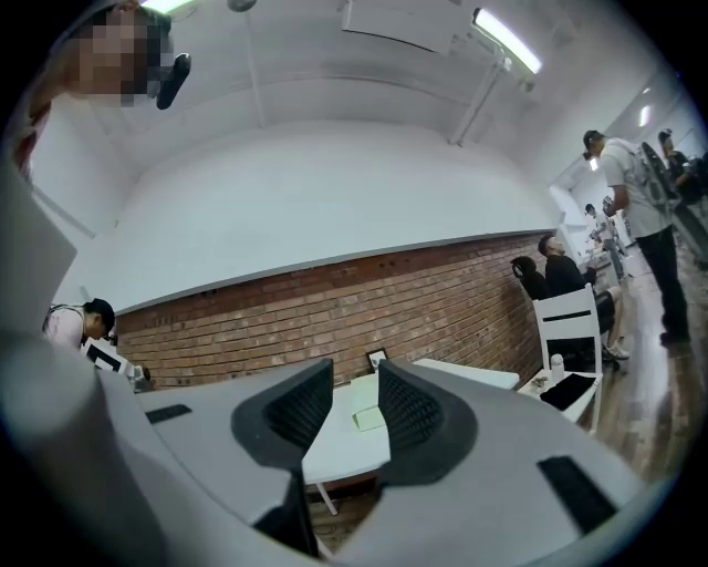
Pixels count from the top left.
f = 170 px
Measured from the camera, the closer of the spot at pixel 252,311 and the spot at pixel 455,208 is the spot at pixel 252,311.
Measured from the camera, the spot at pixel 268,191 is 97.4 centimeters away.
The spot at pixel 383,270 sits 105.3 centimeters from the camera.
